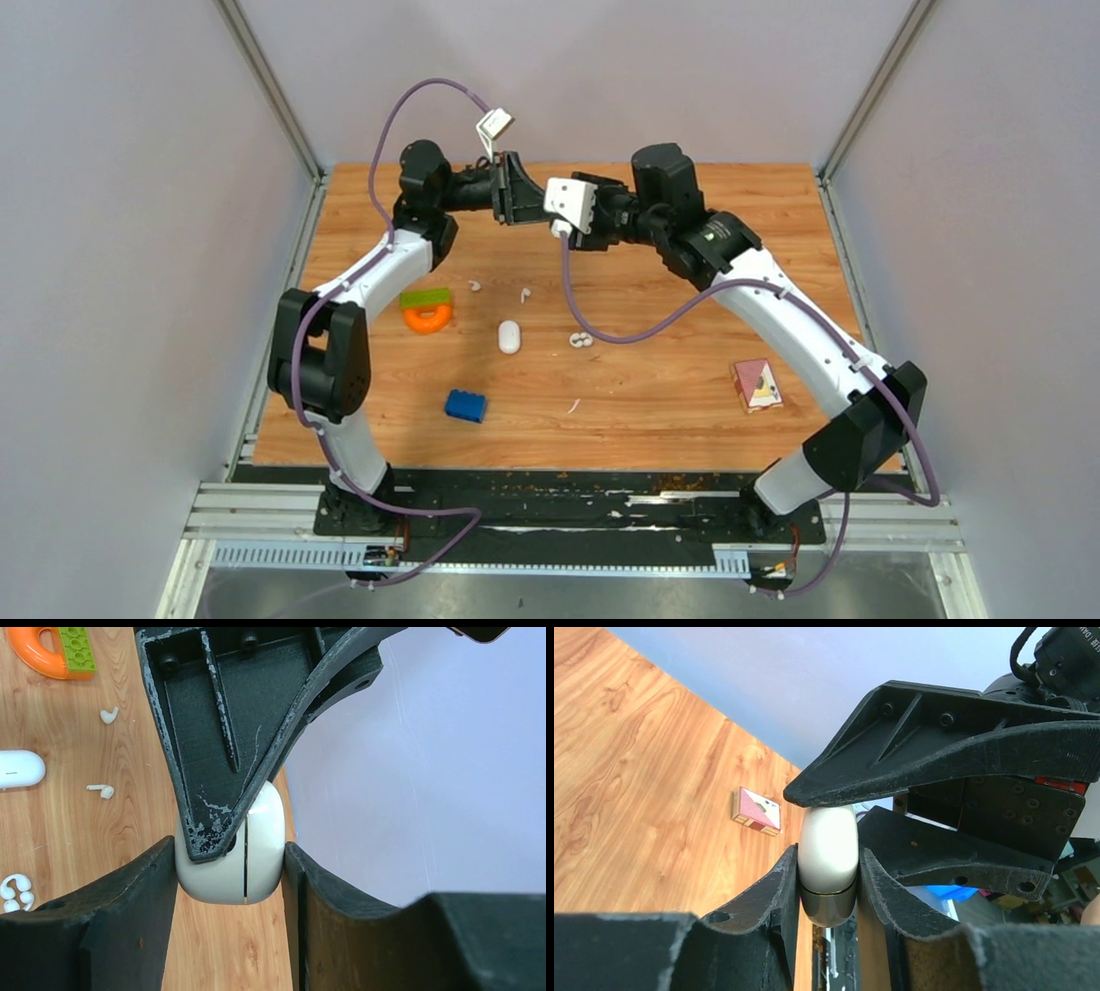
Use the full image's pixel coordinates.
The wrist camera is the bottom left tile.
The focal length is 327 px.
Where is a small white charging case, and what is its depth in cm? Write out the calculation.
Position in the image: (262, 854)
Endpoints: (179, 881), (285, 831)
Size in the image = sqrt((285 - 179)^2 + (881 - 831)^2) = 117 px
True size ≈ 4.6 cm
Depth = focal length * true size / size in the image = 327 * 4.6 / 117 = 12.9 cm
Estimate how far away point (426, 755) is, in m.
0.469
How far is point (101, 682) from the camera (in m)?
0.441
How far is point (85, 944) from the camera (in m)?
0.064
